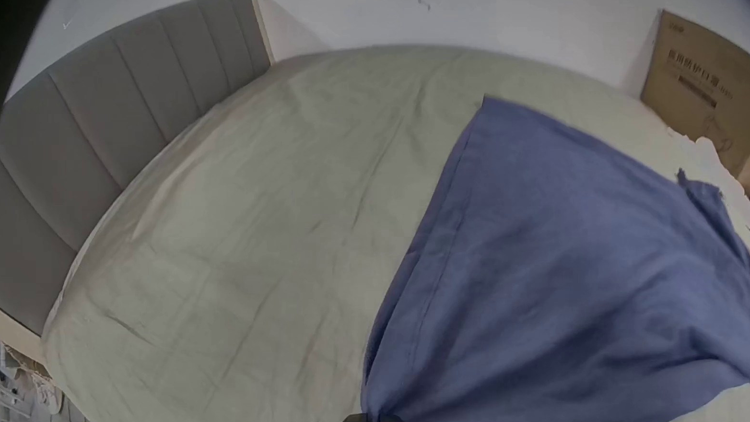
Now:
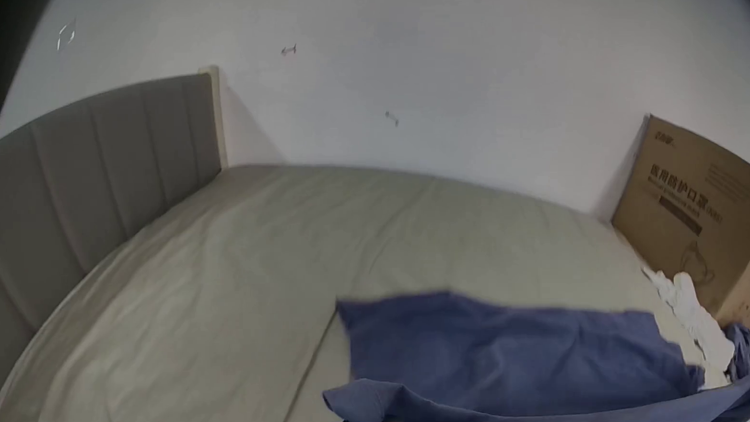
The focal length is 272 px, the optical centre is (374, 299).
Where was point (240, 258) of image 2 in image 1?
[327, 88]
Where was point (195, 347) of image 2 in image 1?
[310, 124]
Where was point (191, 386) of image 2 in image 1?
[315, 137]
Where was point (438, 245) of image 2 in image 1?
[484, 77]
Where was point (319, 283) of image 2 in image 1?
[399, 89]
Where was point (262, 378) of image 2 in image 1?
[374, 124]
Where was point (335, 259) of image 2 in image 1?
[406, 81]
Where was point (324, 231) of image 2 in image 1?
[390, 71]
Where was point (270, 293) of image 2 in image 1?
[362, 96]
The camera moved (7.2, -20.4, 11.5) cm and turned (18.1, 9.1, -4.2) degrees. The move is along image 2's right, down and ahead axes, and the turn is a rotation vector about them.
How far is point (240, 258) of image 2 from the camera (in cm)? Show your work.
In image 1: (327, 88)
Lens distortion: too large to triangulate
Depth by eye ≈ 39.7 cm
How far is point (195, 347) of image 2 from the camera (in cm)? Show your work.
In image 1: (310, 124)
Lens distortion: too large to triangulate
Depth by eye ≈ 26.7 cm
